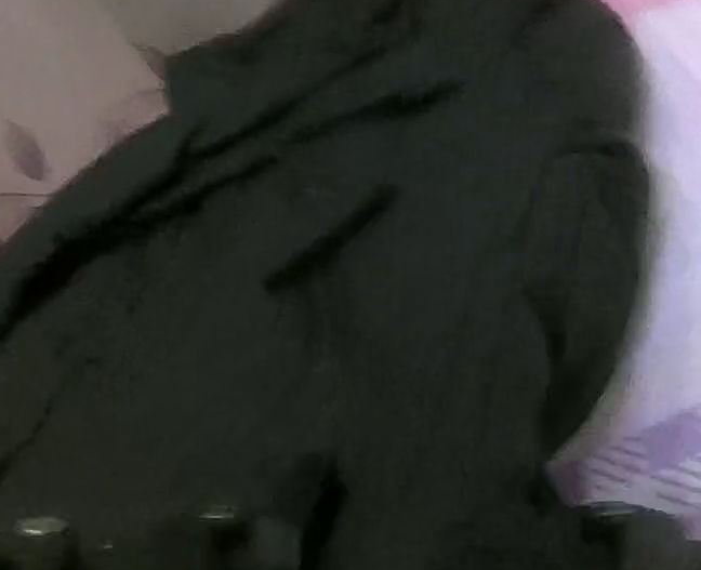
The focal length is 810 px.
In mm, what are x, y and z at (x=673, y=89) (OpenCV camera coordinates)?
(129, -79, 298)

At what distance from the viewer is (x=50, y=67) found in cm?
85.5

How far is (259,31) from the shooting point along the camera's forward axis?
685 mm

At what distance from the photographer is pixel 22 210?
993 millimetres

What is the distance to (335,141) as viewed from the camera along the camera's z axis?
0.393 meters

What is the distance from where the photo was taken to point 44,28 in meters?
0.824

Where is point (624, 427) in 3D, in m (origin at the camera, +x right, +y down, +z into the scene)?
(0.068, 0.036, 0.191)

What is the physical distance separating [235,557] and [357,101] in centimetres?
33.6

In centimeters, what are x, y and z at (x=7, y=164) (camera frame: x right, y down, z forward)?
(-44.1, -15.2, 95.6)

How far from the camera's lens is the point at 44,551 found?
8.3 centimetres

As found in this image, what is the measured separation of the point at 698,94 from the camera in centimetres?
28.5

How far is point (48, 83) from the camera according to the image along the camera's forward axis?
87.0cm

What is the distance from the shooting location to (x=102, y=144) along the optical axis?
2.985 ft
